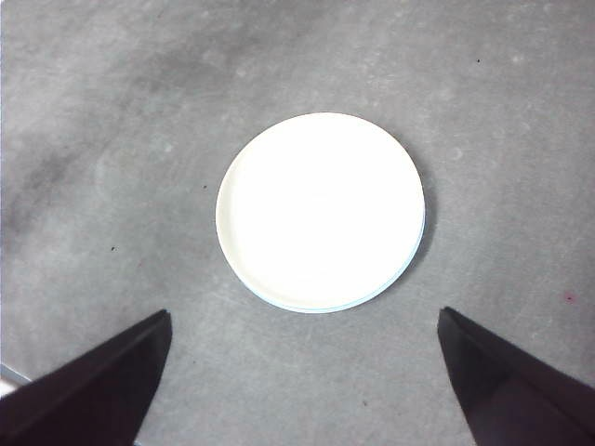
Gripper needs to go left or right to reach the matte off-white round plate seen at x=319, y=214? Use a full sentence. From the hand's current position, the matte off-white round plate seen at x=319, y=214 is to the right.
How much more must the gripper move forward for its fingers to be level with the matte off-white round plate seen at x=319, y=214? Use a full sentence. The axial distance from the jaws to the matte off-white round plate seen at x=319, y=214 is 302 mm.
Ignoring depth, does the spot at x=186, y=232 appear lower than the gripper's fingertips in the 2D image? No.
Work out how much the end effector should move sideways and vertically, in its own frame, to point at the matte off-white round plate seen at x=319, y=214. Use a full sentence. The alignment correction needed for the matte off-white round plate seen at x=319, y=214 in the end effector's frame is 15 mm to the right and 77 mm down.
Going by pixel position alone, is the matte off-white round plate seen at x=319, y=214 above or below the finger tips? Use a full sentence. The matte off-white round plate seen at x=319, y=214 appears above the finger tips in the frame.
